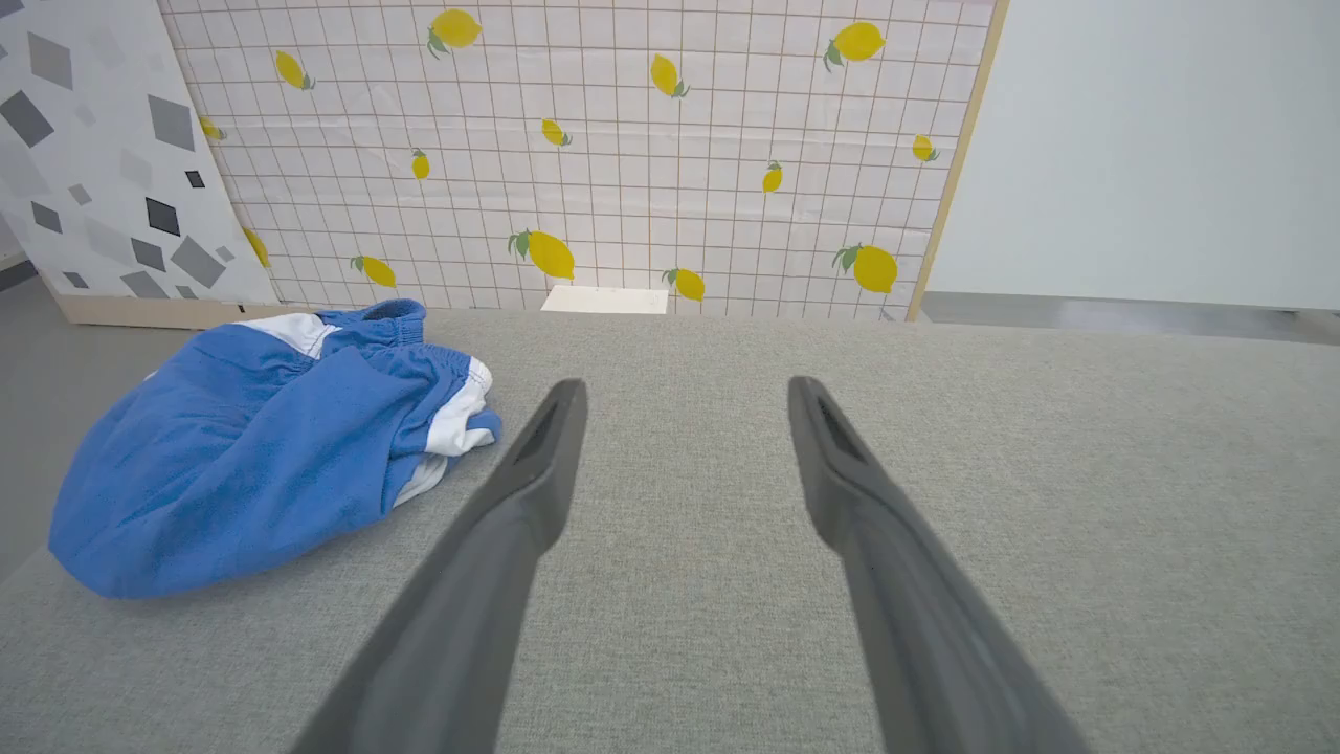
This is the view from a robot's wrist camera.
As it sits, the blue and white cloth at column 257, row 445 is 67 mm tall.
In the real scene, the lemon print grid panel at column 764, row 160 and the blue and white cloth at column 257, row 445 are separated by 785 mm, point to point.
